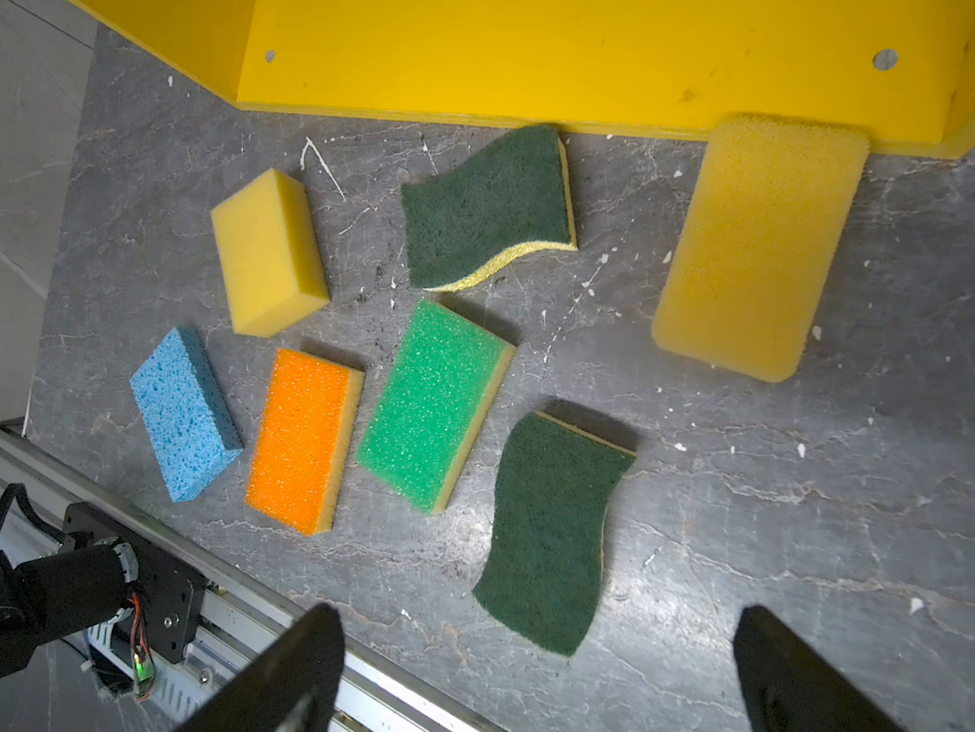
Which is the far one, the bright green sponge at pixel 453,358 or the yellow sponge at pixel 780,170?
Probably the bright green sponge.
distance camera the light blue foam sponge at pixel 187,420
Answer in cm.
Roughly 36.4cm from the viewpoint.
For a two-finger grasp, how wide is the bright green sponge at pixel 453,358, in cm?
6.9cm, roughly.
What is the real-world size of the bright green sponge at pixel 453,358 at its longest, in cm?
It's 11.2cm long.
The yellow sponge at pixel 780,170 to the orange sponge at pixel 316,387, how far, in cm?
Around 31.1cm.
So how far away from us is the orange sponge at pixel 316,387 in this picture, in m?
Approximately 0.310m.
